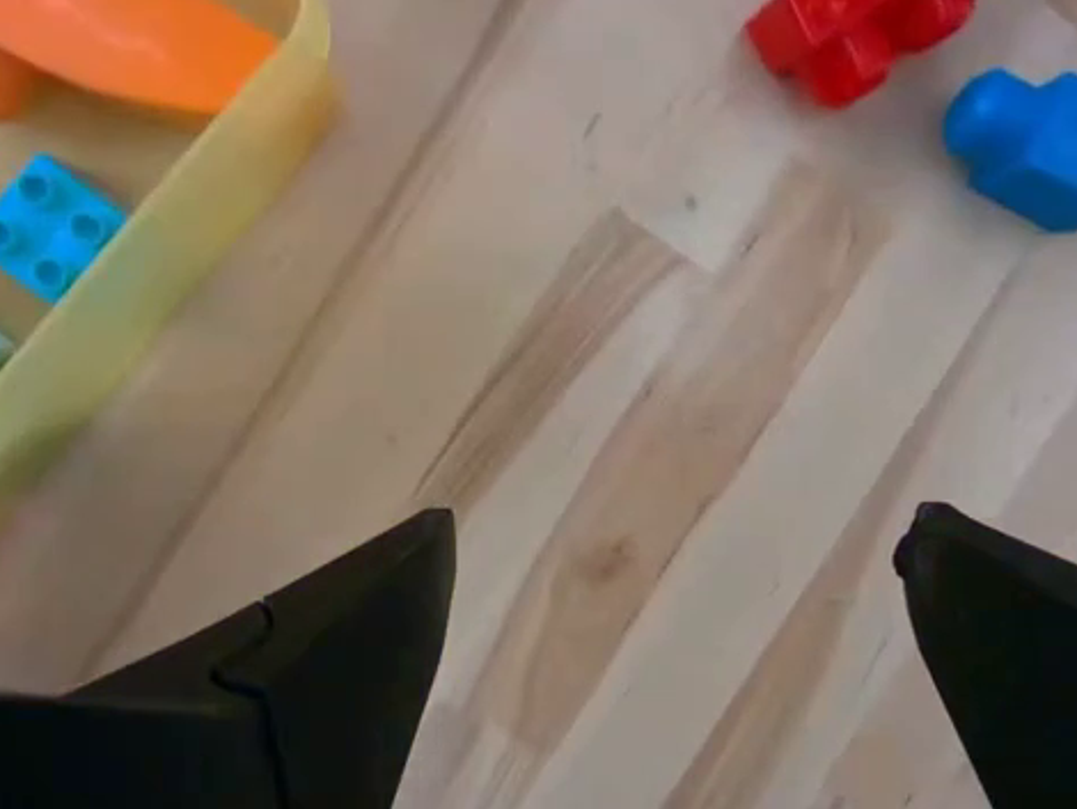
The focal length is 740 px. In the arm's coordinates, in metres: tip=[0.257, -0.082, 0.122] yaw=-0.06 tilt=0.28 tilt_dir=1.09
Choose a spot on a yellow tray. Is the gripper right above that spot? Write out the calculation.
Yellow tray: pixel (65, 372)
Where the gripper would land: (592, 426)
Gap right in the image ≈ -0.140 m
Gap up in the image ≈ 0.021 m
Image right, in the arm's axes = (cos(yaw), sin(yaw)) = (cos(-0.06), sin(-0.06)) = (0.998, -0.060)
Image up, in the arm's axes = (-sin(yaw), cos(yaw)) = (0.060, 0.998)
Move = gap right · image right + gap up · image up = -0.140 · (0.998, -0.060) + 0.021 · (0.060, 0.998) = (-0.138, 0.029) m
Goal = tip + move = (0.257, -0.082) + (-0.138, 0.029) = (0.119, -0.053) m
Length of the move = √((-0.138)² + 0.029²) = 0.141 m
Lined up (within 0.02 m)? 0.141 ≥ 0.02, so no
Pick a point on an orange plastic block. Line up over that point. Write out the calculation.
Orange plastic block: pixel (147, 44)
Where the gripper would land: (592, 426)
Gap right in the image ≈ -0.118 m
Gap up in the image ≈ 0.105 m
Image right, in the arm's axes = (cos(yaw), sin(yaw)) = (cos(-0.06), sin(-0.06)) = (0.998, -0.060)
Image up, in the arm's axes = (-sin(yaw), cos(yaw)) = (0.060, 0.998)
Move = gap right · image right + gap up · image up = -0.118 · (0.998, -0.060) + 0.105 · (0.060, 0.998) = (-0.111, 0.112) m
Goal = tip + move = (0.257, -0.082) + (-0.111, 0.112) = (0.146, 0.030) m
Length of the move = √((-0.111)² + 0.112²) = 0.158 m
Lined up before the move (within 0.02 m)? 0.158 ≥ 0.02, so no
